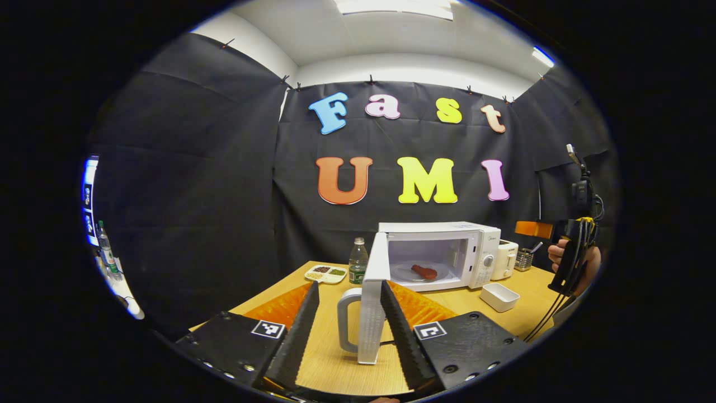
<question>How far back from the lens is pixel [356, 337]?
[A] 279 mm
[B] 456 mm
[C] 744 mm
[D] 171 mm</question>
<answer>[A]</answer>
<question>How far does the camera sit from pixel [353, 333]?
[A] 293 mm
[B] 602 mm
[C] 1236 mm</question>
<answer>[A]</answer>
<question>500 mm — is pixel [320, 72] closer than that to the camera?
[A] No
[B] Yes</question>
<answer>[A]</answer>
